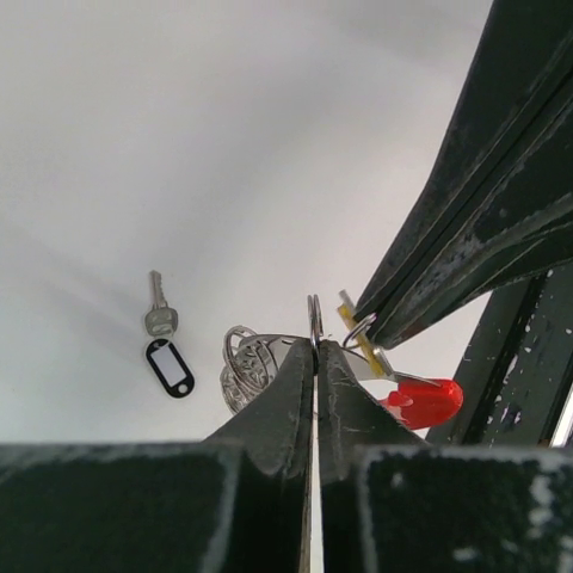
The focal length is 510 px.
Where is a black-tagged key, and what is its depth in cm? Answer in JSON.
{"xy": [173, 375], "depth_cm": 38.1}
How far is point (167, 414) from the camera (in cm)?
37.4
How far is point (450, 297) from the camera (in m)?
0.11
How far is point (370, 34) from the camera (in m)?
0.50
